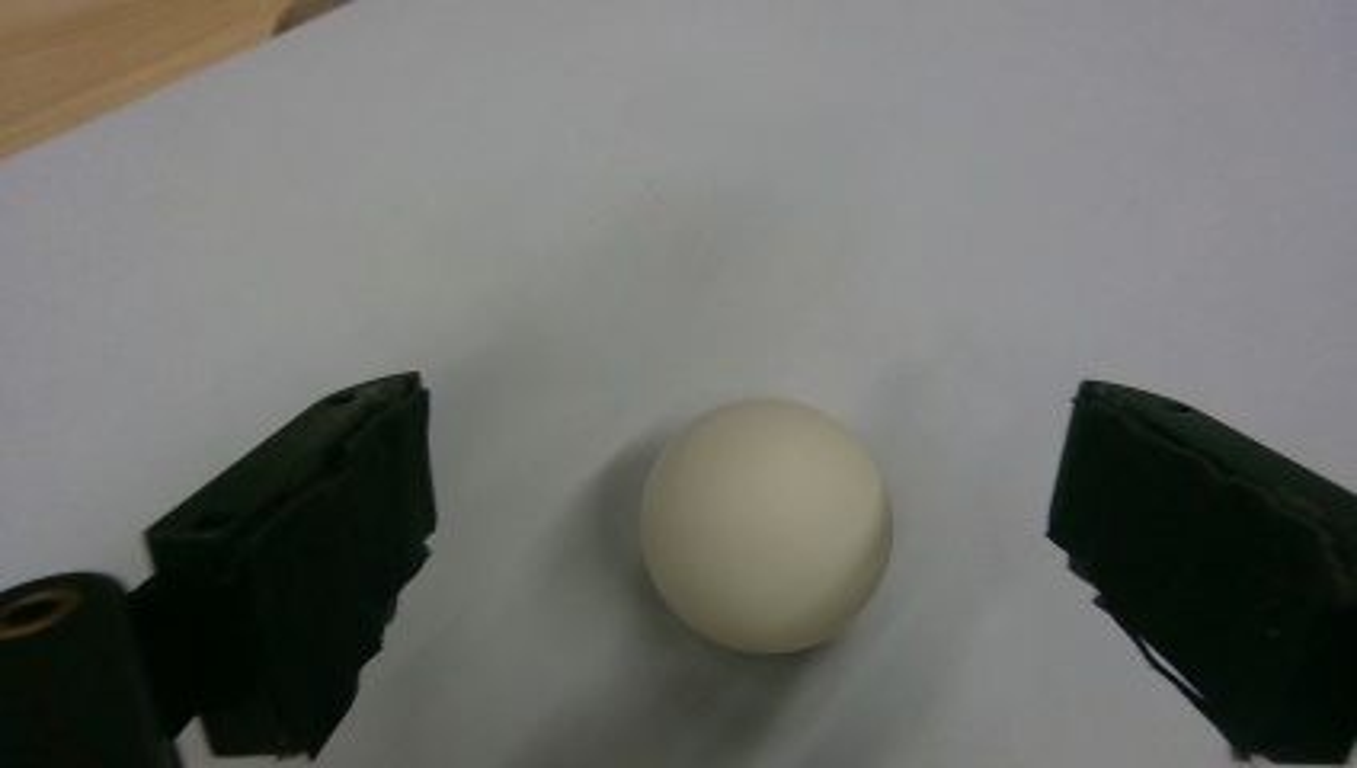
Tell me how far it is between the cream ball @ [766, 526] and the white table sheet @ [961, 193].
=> 11.9 centimetres.
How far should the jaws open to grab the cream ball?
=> 3.7 centimetres.
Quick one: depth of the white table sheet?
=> 17.5 centimetres.
